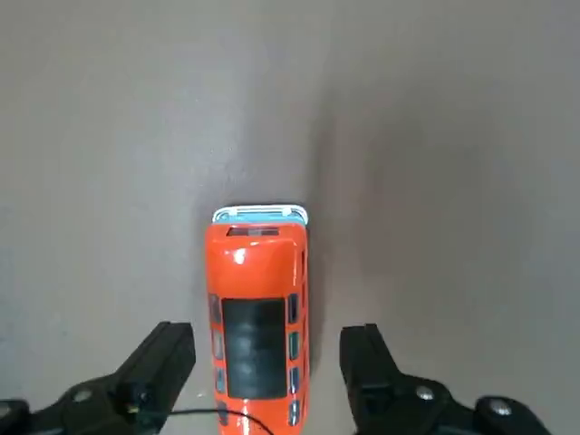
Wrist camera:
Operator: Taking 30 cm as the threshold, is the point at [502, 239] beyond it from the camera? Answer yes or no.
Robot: No.
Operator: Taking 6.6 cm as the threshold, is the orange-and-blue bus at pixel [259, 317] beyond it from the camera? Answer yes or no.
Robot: Yes.
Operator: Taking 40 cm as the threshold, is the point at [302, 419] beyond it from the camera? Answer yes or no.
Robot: No.
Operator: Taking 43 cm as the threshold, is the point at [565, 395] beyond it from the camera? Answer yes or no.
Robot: No.
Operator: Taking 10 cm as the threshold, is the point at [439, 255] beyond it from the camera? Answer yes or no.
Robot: Yes.
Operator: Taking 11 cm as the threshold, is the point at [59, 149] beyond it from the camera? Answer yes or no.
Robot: Yes.
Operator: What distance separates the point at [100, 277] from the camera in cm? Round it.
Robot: Approximately 21 cm.
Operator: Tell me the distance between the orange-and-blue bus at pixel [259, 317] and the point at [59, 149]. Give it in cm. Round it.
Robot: Approximately 15 cm.
